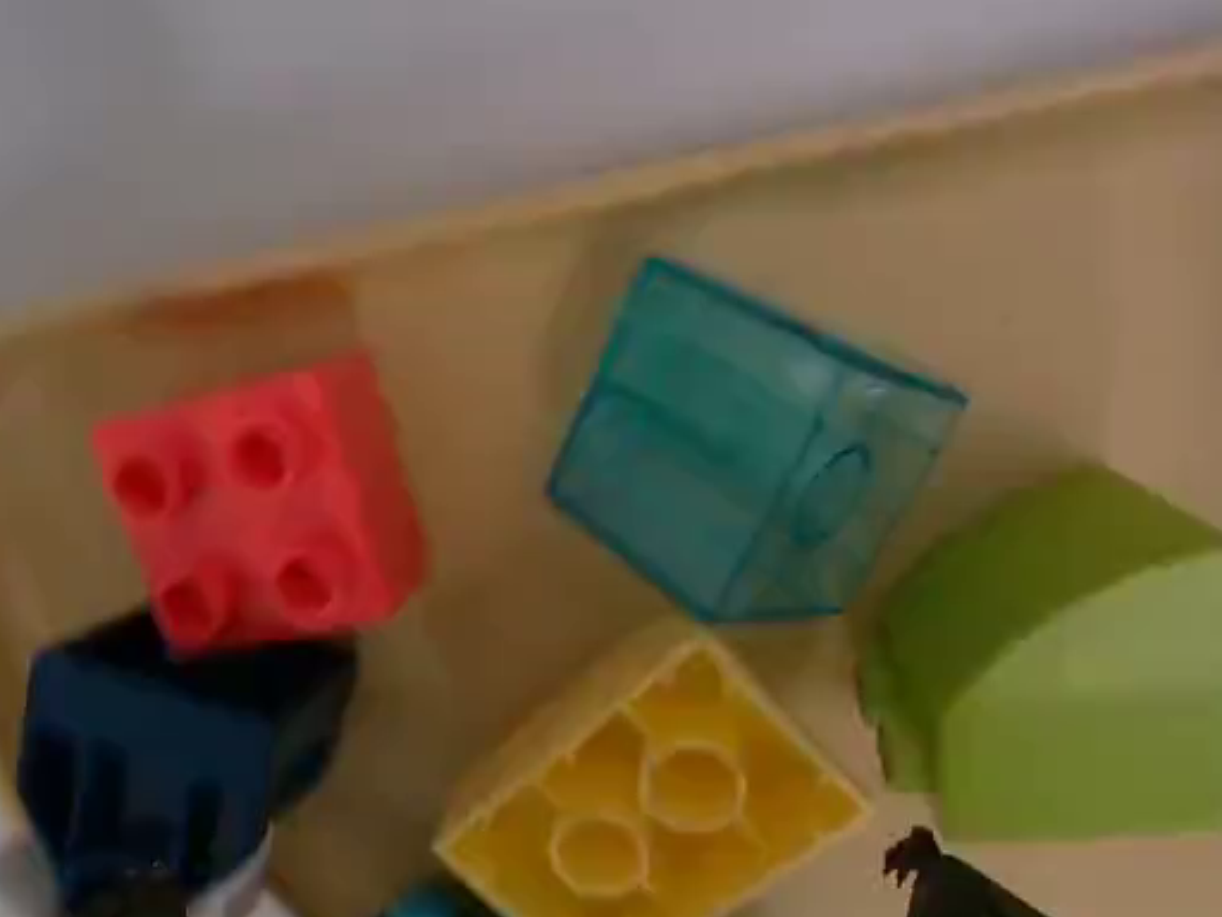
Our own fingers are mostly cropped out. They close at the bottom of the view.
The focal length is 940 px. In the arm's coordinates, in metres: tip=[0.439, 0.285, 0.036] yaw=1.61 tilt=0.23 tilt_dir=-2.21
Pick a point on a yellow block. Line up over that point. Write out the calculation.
Yellow block: pixel (655, 803)
Going straight down, the gripper lands at: (586, 773)
Offset right in the image ≈ 0.009 m
Offset up in the image ≈ -0.002 m
Image right, in the arm's axes = (cos(yaw), sin(yaw)) = (cos(1.61), sin(1.61)) = (-0.039, 0.999)
Image up, in the arm's axes = (-sin(yaw), cos(yaw)) = (-0.999, -0.039)
Move = offset right × image right + offset up × image up = 0.009 × (-0.039, 0.999) + (-0.002) × (-0.999, -0.039) = (0.002, 0.009) m
New position = tip + move = (0.439, 0.285) + (0.002, 0.009) = (0.441, 0.294) m
Distance to move = √(0.002² + 0.009²) = 0.009 m
Lined up before the move (within 0.02 m)? 0.009 < 0.02, so yes
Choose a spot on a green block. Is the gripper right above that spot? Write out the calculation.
Green block: pixel (1072, 662)
Going straight down, the gripper lands at: (586, 773)
Offset right in the image ≈ 0.054 m
Offset up in the image ≈ 0.022 m
Image right, in the arm's axes = (cos(yaw), sin(yaw)) = (cos(1.61), sin(1.61)) = (-0.039, 0.999)
Image up, in the arm's axes = (-sin(yaw), cos(yaw)) = (-0.999, -0.039)
Move = offset right × image right + offset up × image up = 0.054 × (-0.039, 0.999) + 0.022 × (-0.999, -0.039) = (-0.024, 0.053) m
New position = tip + move = (0.439, 0.285) + (-0.024, 0.053) = (0.415, 0.338) m
Distance to move = √((-0.024)² + 0.053²) = 0.058 m
Lined up (within 0.02 m)? 0.058 ≥ 0.02, so no
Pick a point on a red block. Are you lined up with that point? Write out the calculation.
Red block: pixel (266, 500)
Going straight down, the gripper lands at: (586, 773)
Offset right in the image ≈ -0.042 m
Offset up in the image ≈ 0.035 m
Image right, in the arm's axes = (cos(yaw), sin(yaw)) = (cos(1.61), sin(1.61)) = (-0.039, 0.999)
Image up, in the arm's axes = (-sin(yaw), cos(yaw)) = (-0.999, -0.039)
Move = offset right × image right + offset up × image up = -0.042 × (-0.039, 0.999) + 0.035 × (-0.999, -0.039) = (-0.033, -0.043) m
New position = tip + move = (0.439, 0.285) + (-0.033, -0.043) = (0.406, 0.242) m
Distance to move = √((-0.033)² + (-0.043)²) = 0.054 m
Lined up (within 0.02 m)? 0.054 ≥ 0.02, so no
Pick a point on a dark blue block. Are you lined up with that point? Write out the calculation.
Dark blue block: pixel (153, 755)
Going straight down, the gripper lands at: (586, 773)
Offset right in the image ≈ -0.055 m
Offset up in the image ≈ 0.003 m
Image right, in the arm's axes = (cos(yaw), sin(yaw)) = (cos(1.61), sin(1.61)) = (-0.039, 0.999)
Image up, in the arm's axes = (-sin(yaw), cos(yaw)) = (-0.999, -0.039)
Move = offset right × image right + offset up × image up = -0.055 × (-0.039, 0.999) + 0.003 × (-0.999, -0.039) = (-0.001, -0.055) m
New position = tip + move = (0.439, 0.285) + (-0.001, -0.055) = (0.438, 0.230) m
Distance to move = √((-0.001)² + (-0.055)²) = 0.055 m
Lined up (within 0.02 m)? 0.055 ≥ 0.02, so no
